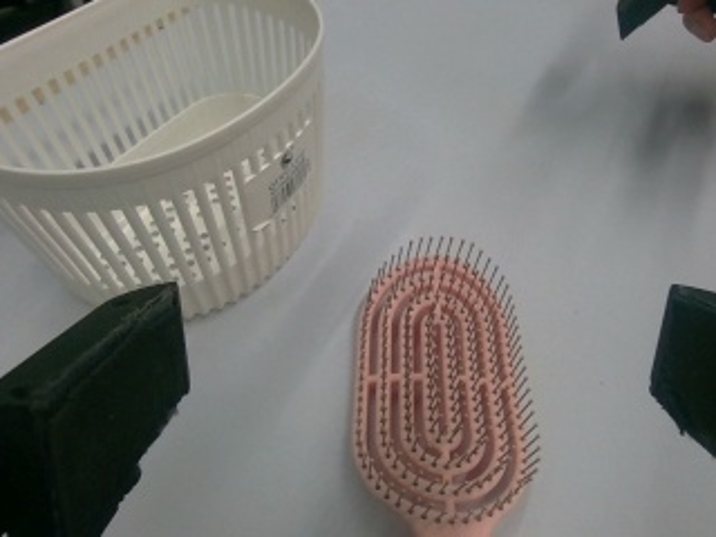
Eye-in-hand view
Between pixel [12, 162] and pixel [327, 336], how far is it (centimetres)?
Answer: About 15.9 cm.
Is pixel [27, 72] farther from the camera than pixel [576, 175]?
Answer: No.
I want to know how far pixel [12, 162] is from the camera. (in centimetres)
Answer: About 21.5 cm.
Out of pixel [419, 59] and pixel [300, 462], which is closer in?
Answer: Pixel [300, 462].
What distance is pixel [361, 296] from the camera at (centimetres)?
Answer: About 25.0 cm.
Estimate the true distance between pixel [27, 72] and pixel [300, 462]. (in centimetres)
Answer: About 19.8 cm.
what is distance of pixel [327, 336] to the camera
(in centimetres)
Answer: About 23.5 cm.
